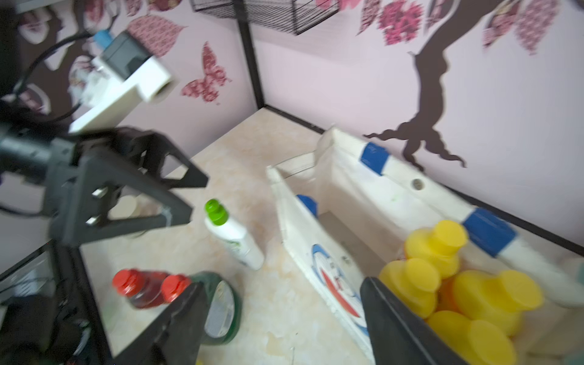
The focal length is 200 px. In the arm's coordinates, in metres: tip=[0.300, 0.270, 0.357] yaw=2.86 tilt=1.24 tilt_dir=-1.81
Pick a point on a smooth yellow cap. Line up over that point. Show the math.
Smooth yellow cap: pixel (422, 274)
Where the gripper would land: (309, 363)
Error right in the picture ≈ 0.115 m
Error up in the picture ≈ 0.042 m
Picture right, in the arm's axes = (cos(yaw), sin(yaw)) = (cos(2.86), sin(2.86)) = (-0.961, 0.278)
Picture up, in the arm's axes = (-sin(yaw), cos(yaw)) = (-0.278, -0.961)
Move = error right * picture right + error up * picture up = 0.115 * (-0.961, 0.278) + 0.042 * (-0.278, -0.961) = (-0.122, -0.008) m
New position = tip + move = (0.300, 0.270) + (-0.122, -0.008) = (0.178, 0.262) m
Length of the move = sqrt((-0.122)^2 + (-0.008)^2) = 0.122 m
Lined up before moving (within 0.02 m)? 0.122 >= 0.02, so no
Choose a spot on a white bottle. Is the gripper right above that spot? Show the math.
White bottle: pixel (230, 231)
Where the gripper would land: (309, 363)
Error right in the picture ≈ -0.116 m
Error up in the picture ≈ 0.145 m
Picture right, in the arm's axes = (cos(yaw), sin(yaw)) = (cos(2.86), sin(2.86)) = (-0.961, 0.278)
Picture up, in the arm's axes = (-sin(yaw), cos(yaw)) = (-0.278, -0.961)
Move = error right * picture right + error up * picture up = -0.116 * (-0.961, 0.278) + 0.145 * (-0.278, -0.961) = (0.071, -0.172) m
New position = tip + move = (0.300, 0.270) + (0.071, -0.172) = (0.371, 0.098) m
Length of the move = sqrt(0.071^2 + (-0.172)^2) = 0.186 m
Lined up (within 0.02 m)? 0.186 >= 0.02, so no
